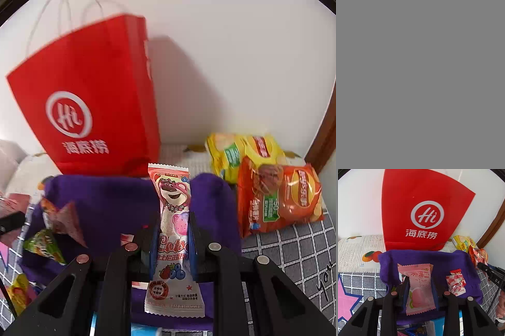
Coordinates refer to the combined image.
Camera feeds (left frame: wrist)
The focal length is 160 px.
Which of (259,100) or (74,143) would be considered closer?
(74,143)

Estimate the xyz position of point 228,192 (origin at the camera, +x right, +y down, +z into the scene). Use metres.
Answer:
(0.089, 0.036, 0.221)

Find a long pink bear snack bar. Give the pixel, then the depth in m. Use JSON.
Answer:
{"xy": [174, 232], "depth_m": 0.101}

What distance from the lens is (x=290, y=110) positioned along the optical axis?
11.11 inches

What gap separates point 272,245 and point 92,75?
0.346 metres

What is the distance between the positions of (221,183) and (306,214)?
0.165 m

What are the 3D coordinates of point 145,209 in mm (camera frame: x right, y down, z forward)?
(-37, 67, 248)

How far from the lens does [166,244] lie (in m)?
0.097

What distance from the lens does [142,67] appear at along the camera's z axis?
0.183m

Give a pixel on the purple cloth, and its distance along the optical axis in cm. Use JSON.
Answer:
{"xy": [108, 202], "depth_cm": 26.0}

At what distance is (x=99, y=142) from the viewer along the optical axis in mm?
229

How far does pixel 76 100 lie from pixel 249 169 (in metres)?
0.267

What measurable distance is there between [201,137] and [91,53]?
292 millimetres

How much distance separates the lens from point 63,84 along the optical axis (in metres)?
0.154

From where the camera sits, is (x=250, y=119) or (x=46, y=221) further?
(x=250, y=119)

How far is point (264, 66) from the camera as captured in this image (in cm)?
22.3

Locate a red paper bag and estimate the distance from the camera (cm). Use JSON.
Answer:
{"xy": [92, 108], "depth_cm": 18.5}

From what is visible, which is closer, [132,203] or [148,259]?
[148,259]

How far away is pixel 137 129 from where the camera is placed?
215 mm

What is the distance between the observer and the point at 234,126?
1.102 feet
